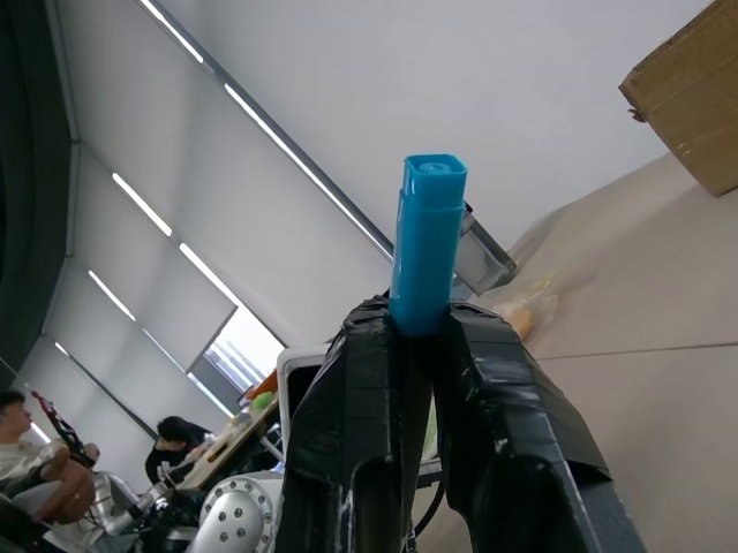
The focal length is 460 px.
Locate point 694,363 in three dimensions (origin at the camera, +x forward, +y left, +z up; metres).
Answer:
(0.259, -0.191, -0.051)

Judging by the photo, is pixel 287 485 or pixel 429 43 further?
pixel 429 43

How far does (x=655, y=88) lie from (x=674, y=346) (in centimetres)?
23.3

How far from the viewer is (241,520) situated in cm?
28.1

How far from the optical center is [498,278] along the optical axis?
70.5 cm

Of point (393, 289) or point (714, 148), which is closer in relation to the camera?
point (393, 289)

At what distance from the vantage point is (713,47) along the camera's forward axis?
0.345 metres

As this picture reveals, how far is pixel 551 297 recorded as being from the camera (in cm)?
47.4

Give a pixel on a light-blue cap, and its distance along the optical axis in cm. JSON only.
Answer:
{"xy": [427, 237], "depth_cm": 7.6}

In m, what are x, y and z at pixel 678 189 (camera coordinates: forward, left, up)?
(0.471, -0.330, 0.091)

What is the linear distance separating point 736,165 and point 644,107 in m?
0.091

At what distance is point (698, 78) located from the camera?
0.362 metres

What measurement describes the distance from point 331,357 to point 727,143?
1.490 ft

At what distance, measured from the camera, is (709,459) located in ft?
0.680

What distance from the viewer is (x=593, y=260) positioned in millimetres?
485

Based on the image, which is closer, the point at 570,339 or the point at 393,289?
the point at 393,289

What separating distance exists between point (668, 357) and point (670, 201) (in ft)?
0.849

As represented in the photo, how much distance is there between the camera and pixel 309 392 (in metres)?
0.067
